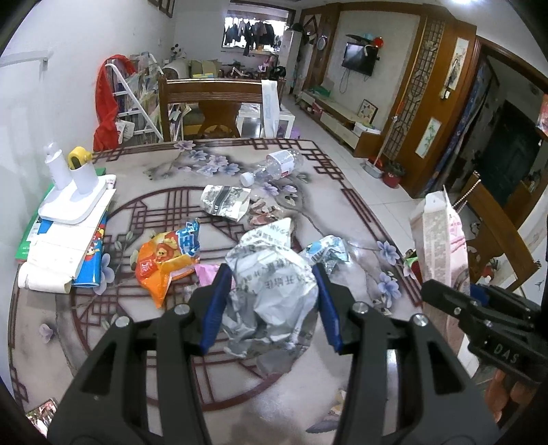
Say how far the spot at pixel (181,57) is from the spot at pixel (433,153). (Unit: m) Round it.
3.8 m.

Say how far the spot at pixel (342,76) is from the spot at pixel (314,99). (Unit: m) Round it.
0.7 m.

Say how far the spot at pixel (297,272) is from the spot at pixel (144,188). (Unit: m) Round it.
0.5 m.

Depth check: which is nearer the camera, the spot at pixel (342,76) or the spot at pixel (181,57)?
The spot at pixel (181,57).

